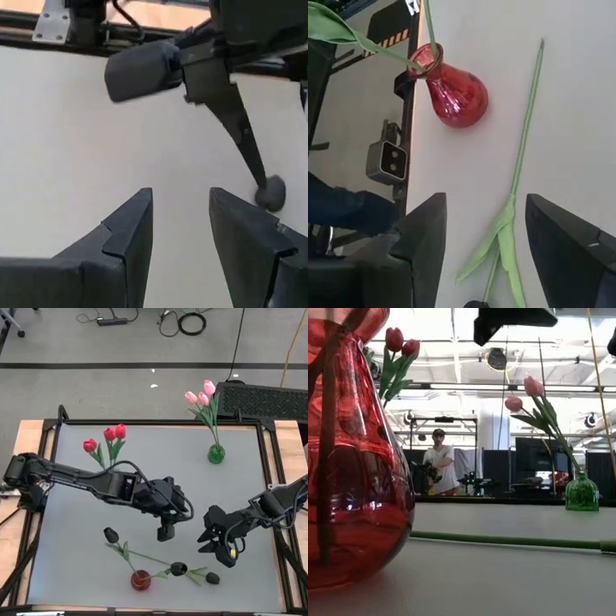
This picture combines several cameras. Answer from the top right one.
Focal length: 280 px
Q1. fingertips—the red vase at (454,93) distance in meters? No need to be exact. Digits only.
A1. 0.22

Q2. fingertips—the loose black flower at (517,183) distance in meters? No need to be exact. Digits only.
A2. 0.19

